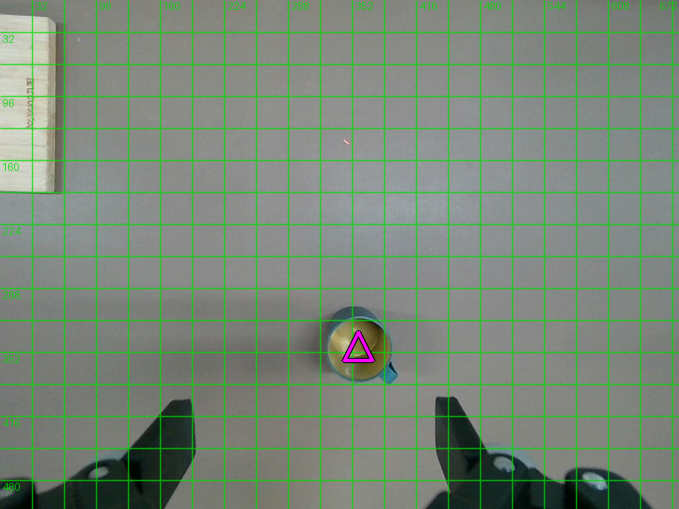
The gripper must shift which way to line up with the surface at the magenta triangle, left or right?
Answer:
right
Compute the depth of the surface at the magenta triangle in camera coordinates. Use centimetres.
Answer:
59.3 centimetres
